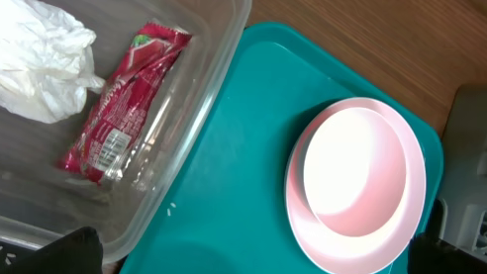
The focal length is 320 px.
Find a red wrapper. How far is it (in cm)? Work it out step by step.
Pixel: (122, 101)
Edge pixels: (86, 177), (172, 29)
Size in the image = sqrt((172 - 86)^2 + (177 - 29)^2) = 171 px
True size ≈ 13.3 cm
Depth = focal length * true size / size in the image = 320 * 13.3 / 171 = 24.9 cm
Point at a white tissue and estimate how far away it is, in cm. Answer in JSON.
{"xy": [8, 51], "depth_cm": 20.3}
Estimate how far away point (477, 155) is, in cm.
37.2
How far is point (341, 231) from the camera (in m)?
0.307
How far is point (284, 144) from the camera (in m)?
0.323
